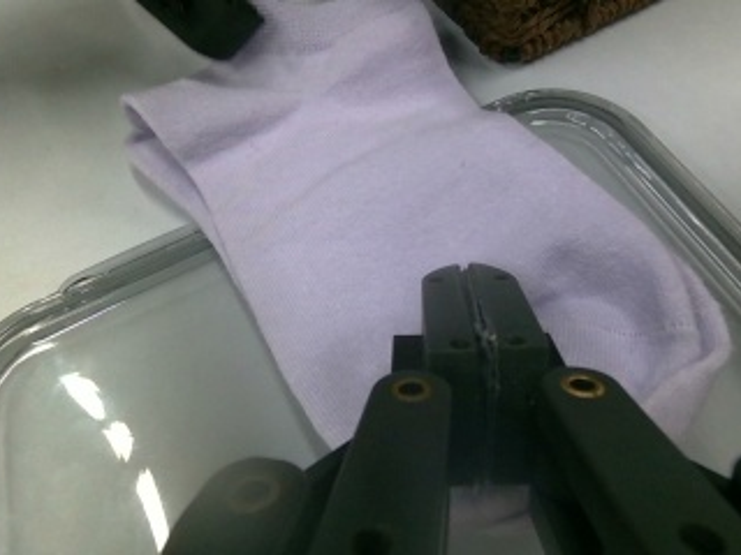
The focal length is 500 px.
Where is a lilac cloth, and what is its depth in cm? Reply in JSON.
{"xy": [355, 183], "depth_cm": 12.8}
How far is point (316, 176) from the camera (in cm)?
13.5
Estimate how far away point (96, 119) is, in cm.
17.6
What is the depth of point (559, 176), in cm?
11.2
